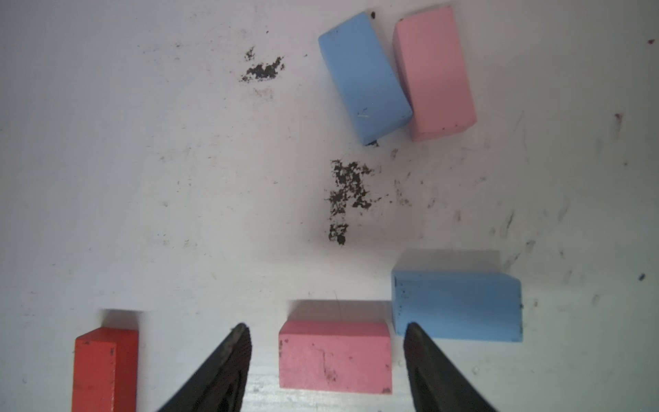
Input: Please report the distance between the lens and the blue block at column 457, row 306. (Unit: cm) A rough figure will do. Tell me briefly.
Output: About 12 cm.
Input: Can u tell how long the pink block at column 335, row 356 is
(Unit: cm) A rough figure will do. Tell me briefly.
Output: My estimate is 6 cm.
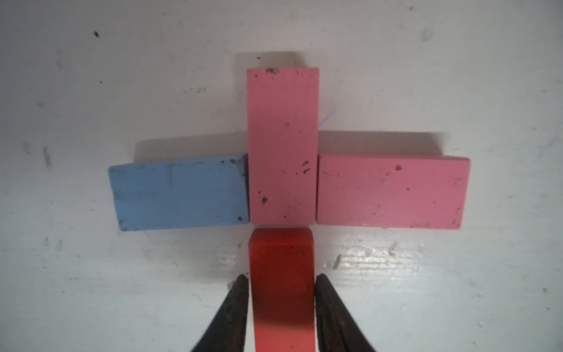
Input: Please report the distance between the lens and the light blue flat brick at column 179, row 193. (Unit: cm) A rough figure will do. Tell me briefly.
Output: About 9 cm.
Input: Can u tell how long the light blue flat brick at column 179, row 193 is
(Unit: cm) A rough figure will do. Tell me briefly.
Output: My estimate is 6 cm.
